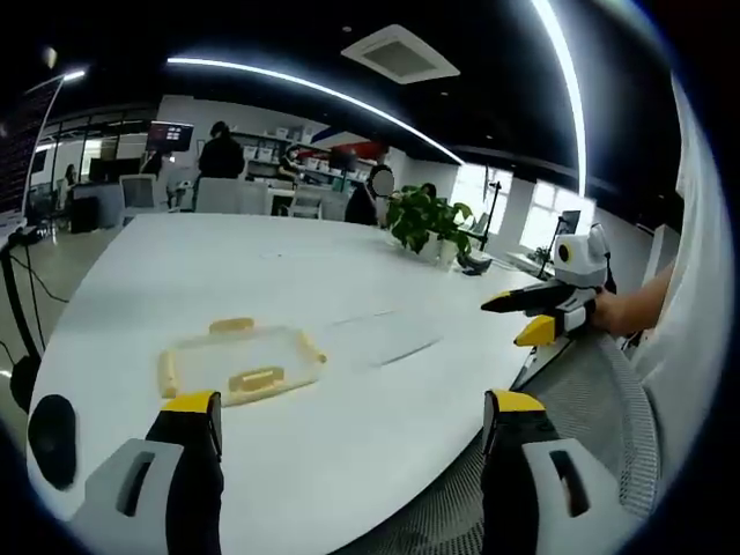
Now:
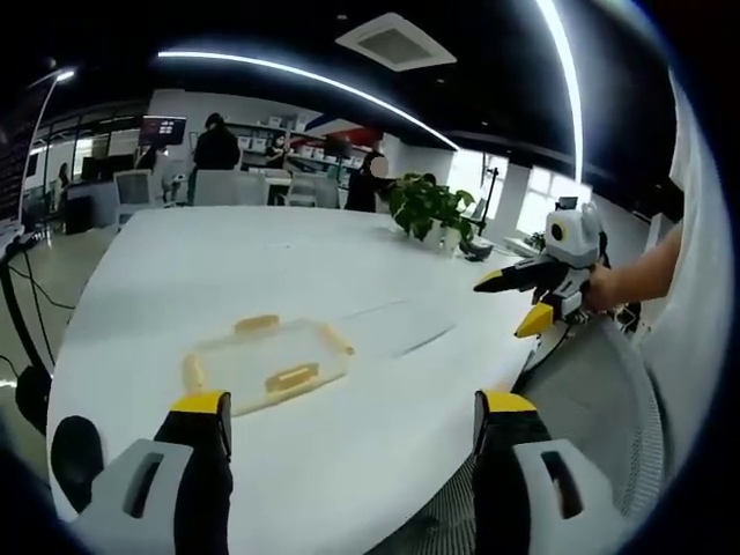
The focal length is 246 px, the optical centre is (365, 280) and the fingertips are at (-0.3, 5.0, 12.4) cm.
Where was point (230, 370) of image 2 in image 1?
[199, 367]
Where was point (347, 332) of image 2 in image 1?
[324, 340]
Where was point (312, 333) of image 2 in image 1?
[287, 339]
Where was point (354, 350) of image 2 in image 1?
[326, 359]
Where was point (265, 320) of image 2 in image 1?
[238, 323]
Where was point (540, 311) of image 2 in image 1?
[540, 321]
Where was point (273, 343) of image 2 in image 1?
[247, 346]
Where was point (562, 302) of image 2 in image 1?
[565, 316]
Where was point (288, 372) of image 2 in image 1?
[251, 374]
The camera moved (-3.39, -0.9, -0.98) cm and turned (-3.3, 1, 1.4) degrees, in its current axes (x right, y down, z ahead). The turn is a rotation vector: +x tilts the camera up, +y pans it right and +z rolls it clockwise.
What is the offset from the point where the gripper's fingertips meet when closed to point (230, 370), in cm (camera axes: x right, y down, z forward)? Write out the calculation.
Match in image 1: (199, 367)
Lens distortion: too large to triangulate
Depth ≈ 22.5 cm
Right of the camera ≈ -14.8 cm
Down from the camera ≈ 9.8 cm
From the fingertips = (right, down, depth) - fingertips = (-14.8, 9.8, 22.5) - (-0.3, 5.0, 12.4) = (-14.5, 4.8, 10.1) cm
Is that point where the fingertips would close? no
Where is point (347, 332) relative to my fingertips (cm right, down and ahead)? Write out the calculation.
Match in image 1: (324, 340)
Lens distortion: small
Without the rotation = (324, 340) rotated by (3.3, -1, -1.4) degrees = (321, 326)
Shift in x = 321 - 347 = -26 px
Pixels from centre = 321 - 365 = -44 px
Depth = (focal length × move right - pixels from centre × move ahead) / shift = (246 × (-3.39) - (-44) × (-0.98)) / (-26) = (-833.94 - 43.12) / (-26) = -877.06 / (-26) = 33.7 cm
Right of the camera ≈ -2.6 cm
Down from the camera ≈ 7.3 cm
From the fingertips = (right, down, depth) - fingertips = (-2.6, 7.3, 33.7) - (-0.3, 5.0, 12.4) = (-2.3, 2.3, 21.3) cm
Is that point where the fingertips would close? no
